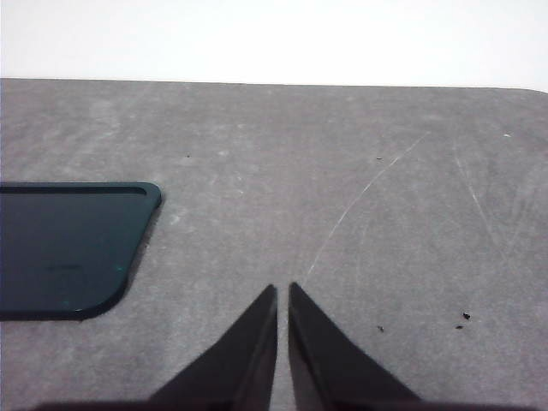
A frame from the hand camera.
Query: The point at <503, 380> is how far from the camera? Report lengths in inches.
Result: Along the camera's viewing axis, the point at <503, 380> is 9.0 in out.
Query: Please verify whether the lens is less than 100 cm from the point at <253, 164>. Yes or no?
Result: Yes
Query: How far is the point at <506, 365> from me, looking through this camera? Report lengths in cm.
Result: The estimated depth of the point at <506, 365> from the camera is 23.7 cm.
